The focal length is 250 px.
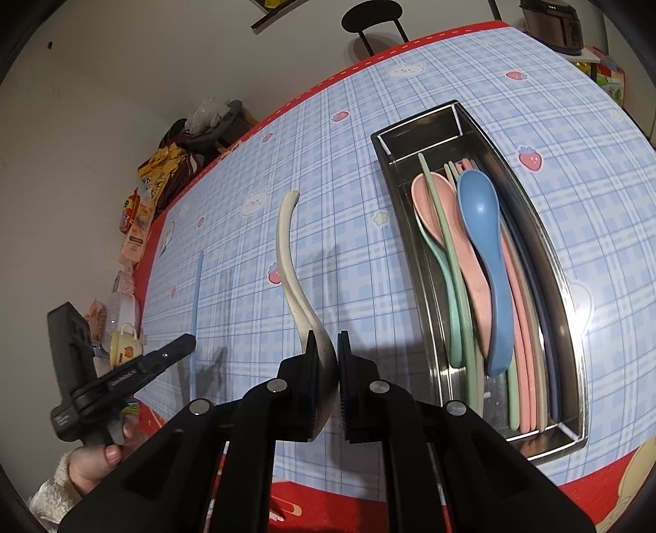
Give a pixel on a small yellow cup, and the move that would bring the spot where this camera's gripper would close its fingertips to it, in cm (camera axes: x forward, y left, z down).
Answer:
[123,349], offset (32.6, 50.5, 15.4)

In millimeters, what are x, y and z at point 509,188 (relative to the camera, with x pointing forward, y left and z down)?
(137, -129, -59)

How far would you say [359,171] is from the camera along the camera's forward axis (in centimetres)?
26.5

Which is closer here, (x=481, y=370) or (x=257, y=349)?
(x=481, y=370)

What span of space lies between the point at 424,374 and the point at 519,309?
82 millimetres

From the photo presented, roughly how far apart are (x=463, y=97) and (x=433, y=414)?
31.9 cm

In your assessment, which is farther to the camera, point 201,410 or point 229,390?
point 229,390

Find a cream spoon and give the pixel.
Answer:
(287,254)

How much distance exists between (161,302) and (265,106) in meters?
1.095

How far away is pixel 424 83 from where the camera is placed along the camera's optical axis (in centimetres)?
25.4

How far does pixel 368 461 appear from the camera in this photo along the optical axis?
0.160 meters

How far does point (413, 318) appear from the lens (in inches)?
7.23

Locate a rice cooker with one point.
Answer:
(551, 25)

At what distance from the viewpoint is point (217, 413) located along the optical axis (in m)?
0.067

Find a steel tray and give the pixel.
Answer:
[394,197]

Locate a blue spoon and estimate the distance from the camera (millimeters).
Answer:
(486, 246), 146 millimeters

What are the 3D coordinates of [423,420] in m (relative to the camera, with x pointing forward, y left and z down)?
(0.066, -0.031, 0.047)

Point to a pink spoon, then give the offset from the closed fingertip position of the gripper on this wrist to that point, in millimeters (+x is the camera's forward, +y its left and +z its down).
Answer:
(447, 199), offset (44, -93, -93)

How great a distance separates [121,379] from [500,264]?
287 mm

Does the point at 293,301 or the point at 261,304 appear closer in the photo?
the point at 293,301

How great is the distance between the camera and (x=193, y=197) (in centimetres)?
58.2

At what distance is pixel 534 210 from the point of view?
115 mm

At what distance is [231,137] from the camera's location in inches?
44.59
